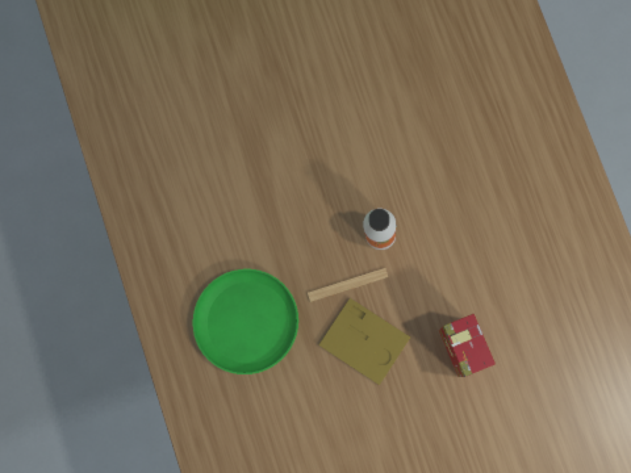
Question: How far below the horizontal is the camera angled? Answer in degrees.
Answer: 76

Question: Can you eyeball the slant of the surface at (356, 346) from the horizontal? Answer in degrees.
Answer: 1

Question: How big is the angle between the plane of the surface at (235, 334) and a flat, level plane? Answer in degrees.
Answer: 0

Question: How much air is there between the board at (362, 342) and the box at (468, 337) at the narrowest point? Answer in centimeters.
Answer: 4.4

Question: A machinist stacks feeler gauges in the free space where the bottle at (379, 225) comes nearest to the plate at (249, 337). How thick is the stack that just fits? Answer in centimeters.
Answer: 14.1

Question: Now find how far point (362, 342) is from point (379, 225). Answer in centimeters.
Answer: 18.9

